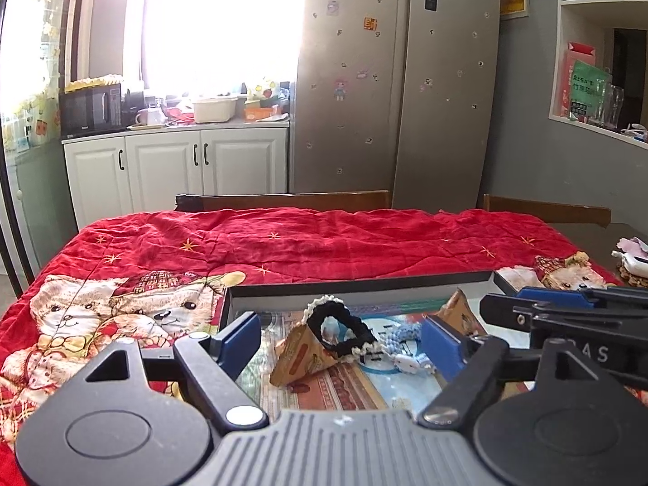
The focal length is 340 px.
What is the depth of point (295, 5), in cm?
124.6
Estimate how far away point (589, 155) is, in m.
0.969
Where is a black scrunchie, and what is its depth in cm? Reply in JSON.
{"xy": [337, 310], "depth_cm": 31.4}
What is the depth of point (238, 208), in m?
0.685
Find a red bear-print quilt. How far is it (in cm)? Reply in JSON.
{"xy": [145, 277], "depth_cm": 38.7}
